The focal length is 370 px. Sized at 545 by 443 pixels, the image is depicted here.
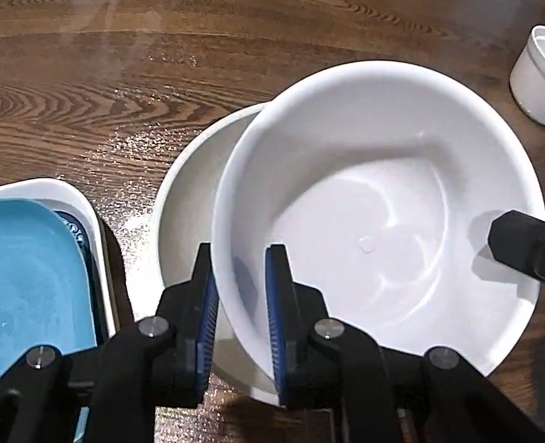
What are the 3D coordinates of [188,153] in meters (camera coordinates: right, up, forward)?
(-0.035, 0.028, 0.149)

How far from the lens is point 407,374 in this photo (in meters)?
0.07

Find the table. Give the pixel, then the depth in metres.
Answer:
(188, 21), 0.263 metres

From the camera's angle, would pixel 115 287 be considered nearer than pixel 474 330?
No

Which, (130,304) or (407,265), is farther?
(130,304)

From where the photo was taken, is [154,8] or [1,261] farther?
[154,8]

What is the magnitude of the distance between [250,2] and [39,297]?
277 mm

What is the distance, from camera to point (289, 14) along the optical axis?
0.914 ft

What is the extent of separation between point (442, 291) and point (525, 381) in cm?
12.8

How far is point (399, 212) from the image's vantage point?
0.14 m

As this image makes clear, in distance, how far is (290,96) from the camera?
0.11 meters

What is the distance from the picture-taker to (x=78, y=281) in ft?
0.49

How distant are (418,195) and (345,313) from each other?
5.5 centimetres

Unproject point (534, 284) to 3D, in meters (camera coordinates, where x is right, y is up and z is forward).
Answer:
(0.088, -0.025, 0.101)

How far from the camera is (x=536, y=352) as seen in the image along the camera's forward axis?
0.18m

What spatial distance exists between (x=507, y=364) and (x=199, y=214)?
0.20 meters

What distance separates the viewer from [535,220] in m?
0.10

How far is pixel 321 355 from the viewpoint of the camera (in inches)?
3.06
